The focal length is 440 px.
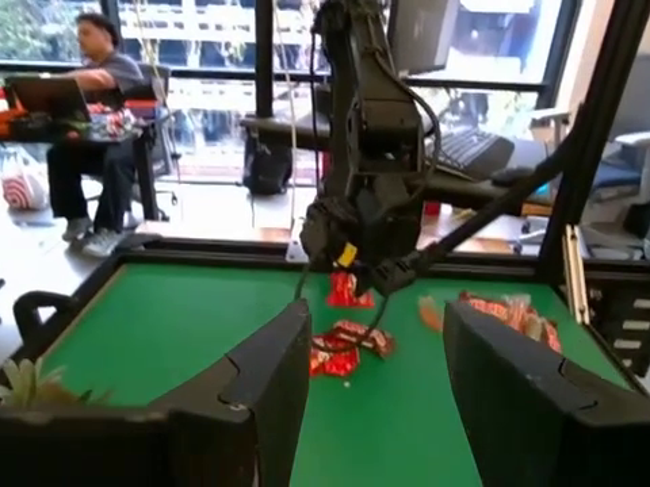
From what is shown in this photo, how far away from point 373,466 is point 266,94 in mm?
972

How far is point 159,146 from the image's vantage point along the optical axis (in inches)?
90.05

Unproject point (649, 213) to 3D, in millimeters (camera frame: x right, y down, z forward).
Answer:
(1924, -180, 2584)

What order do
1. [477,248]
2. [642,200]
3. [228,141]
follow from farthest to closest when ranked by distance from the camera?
[228,141]
[642,200]
[477,248]

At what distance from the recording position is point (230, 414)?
5.7 cm

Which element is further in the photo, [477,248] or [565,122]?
[565,122]

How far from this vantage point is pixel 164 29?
3.07 meters

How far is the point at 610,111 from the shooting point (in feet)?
1.97

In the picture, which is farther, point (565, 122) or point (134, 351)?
point (565, 122)

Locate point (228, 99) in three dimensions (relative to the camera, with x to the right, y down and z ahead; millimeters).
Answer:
(-728, -1082, 3295)

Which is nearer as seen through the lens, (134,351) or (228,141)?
(134,351)

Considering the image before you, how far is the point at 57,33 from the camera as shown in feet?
9.53

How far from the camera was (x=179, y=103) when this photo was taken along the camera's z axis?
331.3cm

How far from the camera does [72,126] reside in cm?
184.3

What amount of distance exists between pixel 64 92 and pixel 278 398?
2.19m

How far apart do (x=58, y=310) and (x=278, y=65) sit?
0.84 metres

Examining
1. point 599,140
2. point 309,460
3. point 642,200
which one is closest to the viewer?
point 309,460

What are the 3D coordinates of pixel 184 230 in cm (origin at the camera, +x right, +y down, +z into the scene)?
(-27.3, -2.5, 85.2)

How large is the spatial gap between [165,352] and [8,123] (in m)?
1.73

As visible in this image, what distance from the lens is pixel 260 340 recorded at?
0.08m

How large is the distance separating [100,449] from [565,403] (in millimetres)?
56

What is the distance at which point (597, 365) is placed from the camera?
0.56 metres

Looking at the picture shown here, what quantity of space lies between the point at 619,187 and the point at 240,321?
7.820ft
